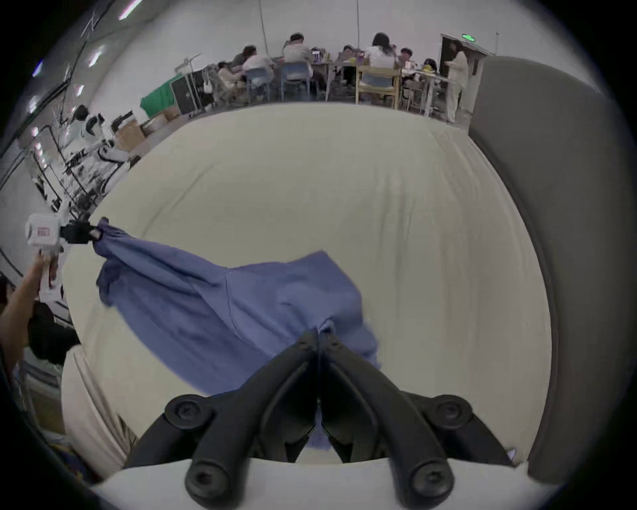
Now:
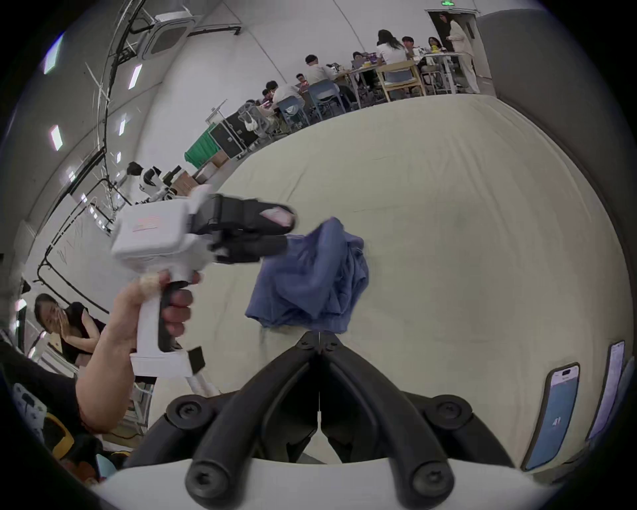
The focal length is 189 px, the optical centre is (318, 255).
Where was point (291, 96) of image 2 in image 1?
[260, 68]
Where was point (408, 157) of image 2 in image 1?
[321, 179]
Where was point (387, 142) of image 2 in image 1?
[310, 151]
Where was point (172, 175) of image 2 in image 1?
[121, 119]
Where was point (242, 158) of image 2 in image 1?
[193, 118]
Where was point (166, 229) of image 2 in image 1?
out of view
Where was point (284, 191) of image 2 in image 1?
[184, 184]
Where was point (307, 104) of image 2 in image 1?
[276, 80]
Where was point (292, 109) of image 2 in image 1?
[257, 80]
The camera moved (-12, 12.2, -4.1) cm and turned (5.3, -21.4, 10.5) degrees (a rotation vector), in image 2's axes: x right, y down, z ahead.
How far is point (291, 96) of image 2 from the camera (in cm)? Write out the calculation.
Same point in image 1: (260, 68)
Lens distortion: too large to triangulate
Depth by eye ≈ 254.4 cm
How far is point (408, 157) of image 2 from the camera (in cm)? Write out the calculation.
Same point in image 1: (321, 179)
Lens distortion: too large to triangulate
Depth by eye ≈ 43.8 cm
